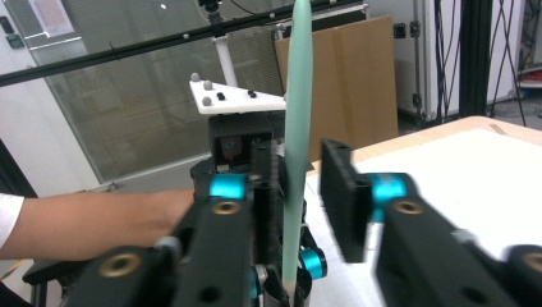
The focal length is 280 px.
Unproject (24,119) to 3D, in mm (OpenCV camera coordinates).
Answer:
(-1949, -272, 2185)

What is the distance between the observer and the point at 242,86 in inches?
94.53

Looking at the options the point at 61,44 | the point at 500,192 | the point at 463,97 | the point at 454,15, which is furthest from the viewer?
the point at 61,44

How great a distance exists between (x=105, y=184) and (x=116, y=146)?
396 millimetres

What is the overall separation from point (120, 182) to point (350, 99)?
2.15 m

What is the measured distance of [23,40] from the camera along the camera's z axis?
6.700 feet

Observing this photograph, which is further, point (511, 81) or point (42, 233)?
point (511, 81)

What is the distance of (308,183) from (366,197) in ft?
1.49

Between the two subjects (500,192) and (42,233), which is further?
(500,192)

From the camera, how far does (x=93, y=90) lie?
2277mm

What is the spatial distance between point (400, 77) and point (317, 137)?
36.08 inches

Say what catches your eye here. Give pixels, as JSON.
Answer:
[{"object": "stick", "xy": [297, 96]}]

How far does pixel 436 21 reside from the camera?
116.6 centimetres

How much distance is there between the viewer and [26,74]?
3.310 ft

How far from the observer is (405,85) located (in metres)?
2.23

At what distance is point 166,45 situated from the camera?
103.8cm

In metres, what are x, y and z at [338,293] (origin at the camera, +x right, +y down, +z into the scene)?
(0.074, 0.152, 0.300)

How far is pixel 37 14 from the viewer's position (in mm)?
2032
